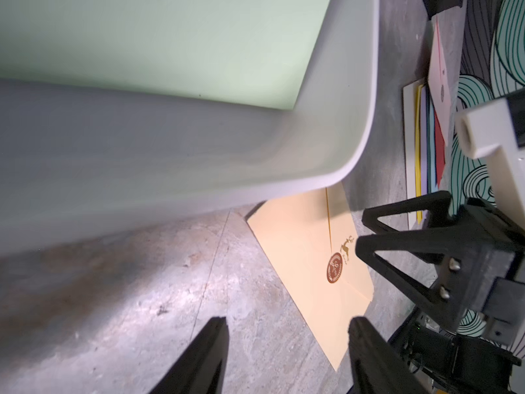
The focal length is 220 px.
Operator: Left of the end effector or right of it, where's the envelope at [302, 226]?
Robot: My answer: right.
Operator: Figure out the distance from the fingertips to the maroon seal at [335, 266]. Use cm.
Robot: 15.0 centimeters away.
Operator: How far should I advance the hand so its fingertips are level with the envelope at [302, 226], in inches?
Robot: 4.0 inches or so.
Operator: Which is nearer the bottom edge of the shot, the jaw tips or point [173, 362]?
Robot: Point [173, 362] is closer to the bottom edge than the jaw tips.
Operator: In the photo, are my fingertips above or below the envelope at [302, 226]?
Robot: In the photo, the fingertips are below the envelope at [302, 226].
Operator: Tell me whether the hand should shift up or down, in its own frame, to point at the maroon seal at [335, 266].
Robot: Go down.
